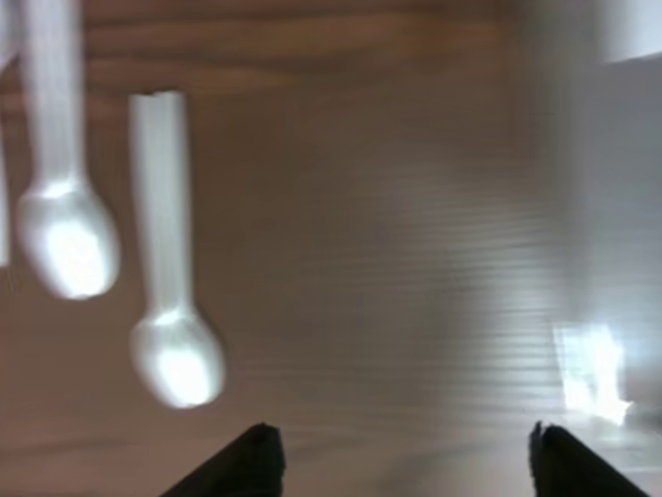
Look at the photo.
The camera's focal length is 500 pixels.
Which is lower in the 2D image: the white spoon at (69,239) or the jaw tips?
the jaw tips
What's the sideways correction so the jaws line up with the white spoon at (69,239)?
left by 160 millimeters
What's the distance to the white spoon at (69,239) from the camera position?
239 millimeters
